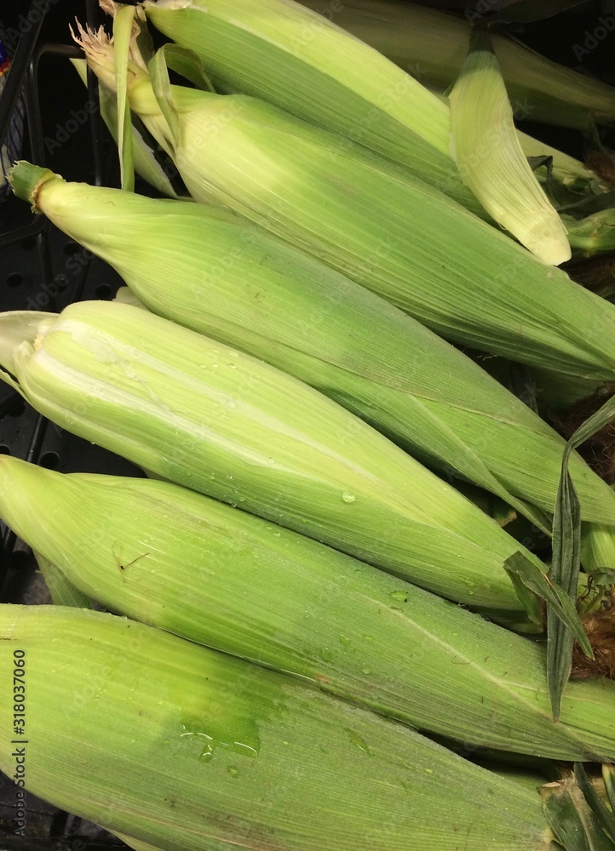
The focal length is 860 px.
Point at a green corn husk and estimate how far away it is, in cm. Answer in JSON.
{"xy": [500, 157], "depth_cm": 36.0}
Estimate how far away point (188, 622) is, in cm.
31.9
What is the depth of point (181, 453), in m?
0.33
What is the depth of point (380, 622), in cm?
31.9
